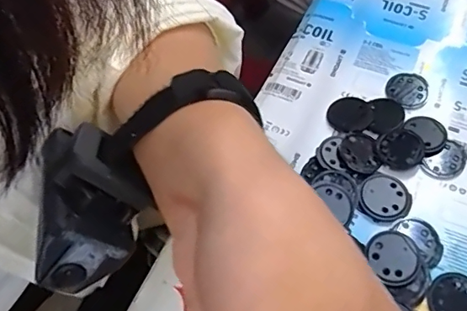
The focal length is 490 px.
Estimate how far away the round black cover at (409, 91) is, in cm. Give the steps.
Opposite edges: (384, 91), (428, 91)
Real size ≈ 3.1 cm
Apparent size = 428 − 384 = 44 px
Depth = focal length × real size / apparent size = 490 × 3.1 / 44 = 34.5 cm
